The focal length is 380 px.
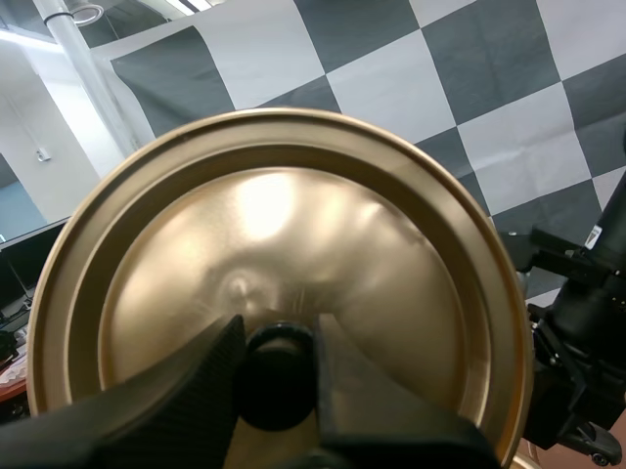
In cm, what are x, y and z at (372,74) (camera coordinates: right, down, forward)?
(8.2, -24.9, 59.2)

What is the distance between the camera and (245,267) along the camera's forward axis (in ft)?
0.471

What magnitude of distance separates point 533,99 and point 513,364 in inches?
21.73

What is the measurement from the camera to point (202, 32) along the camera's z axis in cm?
59.7

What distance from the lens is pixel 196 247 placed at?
0.145m

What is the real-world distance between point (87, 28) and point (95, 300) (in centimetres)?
67.8

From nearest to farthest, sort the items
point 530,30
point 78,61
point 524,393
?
point 524,393, point 530,30, point 78,61

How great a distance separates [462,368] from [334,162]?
0.093 meters

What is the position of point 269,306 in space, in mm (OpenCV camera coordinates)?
(-18, 27, 140)

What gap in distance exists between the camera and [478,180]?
23.98 inches

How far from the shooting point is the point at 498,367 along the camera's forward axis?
0.138 m

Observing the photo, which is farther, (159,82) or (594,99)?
(159,82)

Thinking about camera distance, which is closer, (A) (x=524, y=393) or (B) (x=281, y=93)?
(A) (x=524, y=393)

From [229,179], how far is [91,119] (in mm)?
3885

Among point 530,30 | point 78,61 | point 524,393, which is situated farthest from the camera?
point 78,61

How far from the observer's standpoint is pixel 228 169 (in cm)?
14.9

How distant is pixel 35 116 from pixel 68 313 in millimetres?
4275

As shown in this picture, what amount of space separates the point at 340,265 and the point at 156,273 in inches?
2.77

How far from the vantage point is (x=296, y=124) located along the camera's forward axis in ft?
0.478

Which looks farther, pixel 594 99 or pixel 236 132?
pixel 594 99

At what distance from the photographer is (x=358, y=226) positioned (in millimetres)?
146

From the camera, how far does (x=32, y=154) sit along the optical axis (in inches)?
139.60

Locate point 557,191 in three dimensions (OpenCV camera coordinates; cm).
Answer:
(37.3, -6.7, 59.4)
